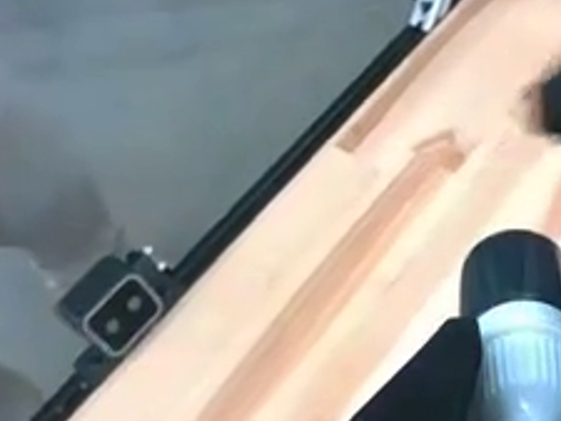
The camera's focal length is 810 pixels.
Is it the small bottle at (x=522, y=359) or point (x=185, y=195) that's closer to the camera? the small bottle at (x=522, y=359)
Which has more distance from the camera: point (x=534, y=66) or point (x=203, y=414)? point (x=534, y=66)
From where this photo was taken, how far away is point (x=240, y=205)? 58.9 cm
Identify whichever of point (x=292, y=325) and point (x=243, y=80) lies farther from the camera. point (x=243, y=80)
Estimate the distance that separates the small bottle at (x=522, y=359) and point (x=240, y=205). 49.1 cm
Camera-to-point (x=330, y=68) range? 184.6 cm
Please compute the straight-line distance between point (x=185, y=195) and point (x=330, y=68). 42.8 cm
distance from point (x=243, y=80) to point (x=292, y=325)? 141.7 cm
